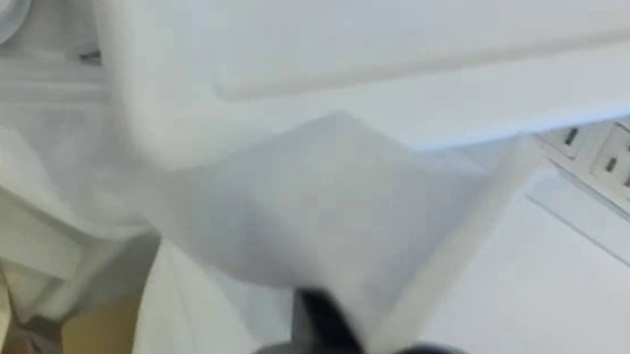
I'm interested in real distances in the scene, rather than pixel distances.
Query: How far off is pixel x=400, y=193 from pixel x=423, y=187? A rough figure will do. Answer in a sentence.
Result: The distance is about 5 mm.
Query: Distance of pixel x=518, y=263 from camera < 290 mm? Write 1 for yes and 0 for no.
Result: 0
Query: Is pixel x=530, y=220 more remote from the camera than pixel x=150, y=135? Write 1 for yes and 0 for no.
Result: 1
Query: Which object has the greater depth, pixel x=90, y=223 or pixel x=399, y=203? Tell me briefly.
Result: Pixel x=90, y=223, by depth.
